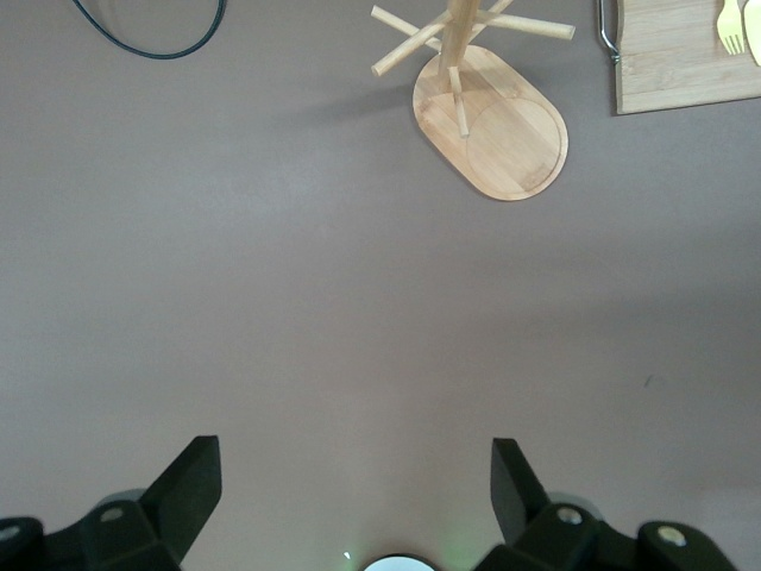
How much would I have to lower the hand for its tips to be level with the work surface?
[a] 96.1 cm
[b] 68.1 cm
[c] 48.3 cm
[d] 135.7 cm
[c]

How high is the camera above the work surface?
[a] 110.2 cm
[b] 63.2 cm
[b]

